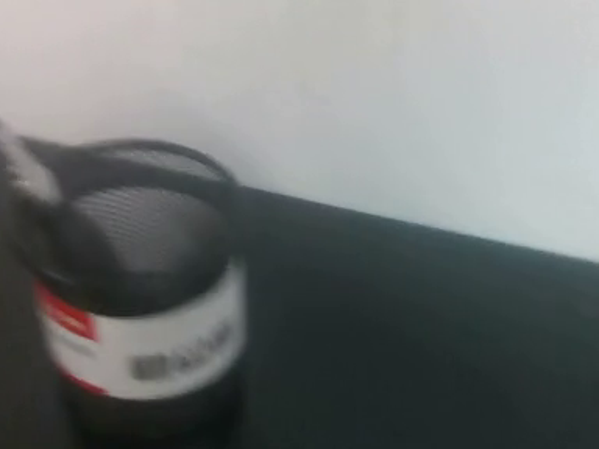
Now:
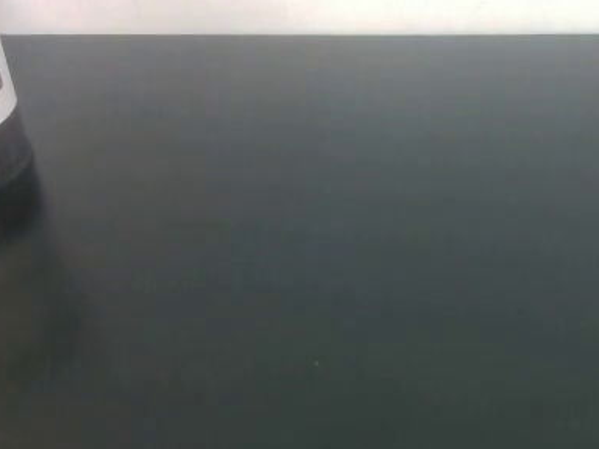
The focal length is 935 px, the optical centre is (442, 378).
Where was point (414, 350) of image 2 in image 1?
out of view
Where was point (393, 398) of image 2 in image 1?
out of view
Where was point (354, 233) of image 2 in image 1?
out of view
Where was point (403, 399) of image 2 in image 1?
out of view
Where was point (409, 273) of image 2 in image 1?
out of view
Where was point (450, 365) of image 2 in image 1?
out of view
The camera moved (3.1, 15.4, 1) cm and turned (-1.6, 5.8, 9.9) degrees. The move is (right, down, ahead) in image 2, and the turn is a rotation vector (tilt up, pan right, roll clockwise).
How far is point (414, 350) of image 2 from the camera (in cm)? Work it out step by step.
Match in image 1: out of view, so can't triangulate
Depth by eye ~ 35.9 cm
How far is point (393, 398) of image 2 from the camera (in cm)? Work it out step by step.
Match in image 1: out of view, so can't triangulate
Depth by eye ~ 33.6 cm
